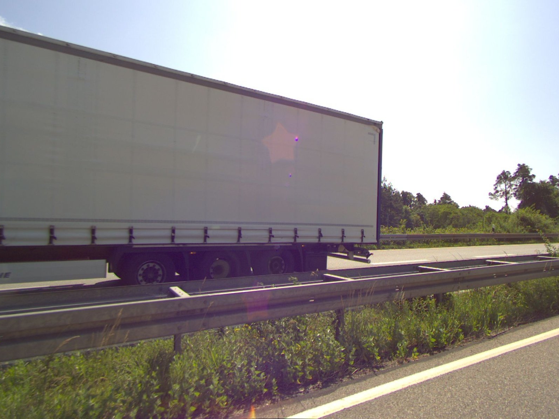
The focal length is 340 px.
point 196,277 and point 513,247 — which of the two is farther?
point 513,247

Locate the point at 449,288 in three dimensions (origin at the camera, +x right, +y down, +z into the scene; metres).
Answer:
(2.40, 1.08, 4.84)

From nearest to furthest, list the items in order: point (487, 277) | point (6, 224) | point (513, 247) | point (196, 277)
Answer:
point (6, 224) < point (487, 277) < point (196, 277) < point (513, 247)

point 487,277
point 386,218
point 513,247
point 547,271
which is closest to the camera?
point 487,277

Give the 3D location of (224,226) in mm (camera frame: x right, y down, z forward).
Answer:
(-1085, 331, 6811)

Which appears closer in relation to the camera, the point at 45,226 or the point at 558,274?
the point at 45,226

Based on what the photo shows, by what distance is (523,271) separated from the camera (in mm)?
6081

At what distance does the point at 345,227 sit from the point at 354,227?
25 centimetres

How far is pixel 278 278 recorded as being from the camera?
431 centimetres

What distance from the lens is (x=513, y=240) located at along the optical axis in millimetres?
23480

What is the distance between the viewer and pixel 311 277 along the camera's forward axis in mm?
4419

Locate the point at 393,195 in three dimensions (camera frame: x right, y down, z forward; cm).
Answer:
(309, -38, 931)

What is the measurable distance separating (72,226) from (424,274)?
5639 millimetres

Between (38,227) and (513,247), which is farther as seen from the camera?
(513,247)

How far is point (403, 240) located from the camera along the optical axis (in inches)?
374

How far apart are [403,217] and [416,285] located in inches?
207

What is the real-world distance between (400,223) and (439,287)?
4854mm

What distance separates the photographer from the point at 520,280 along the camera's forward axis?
19.4 feet

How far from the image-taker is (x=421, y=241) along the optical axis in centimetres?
1976

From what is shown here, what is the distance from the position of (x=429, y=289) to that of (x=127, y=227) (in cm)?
481

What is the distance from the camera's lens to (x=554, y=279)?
648cm

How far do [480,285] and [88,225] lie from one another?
620cm

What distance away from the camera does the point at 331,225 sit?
26.8 feet
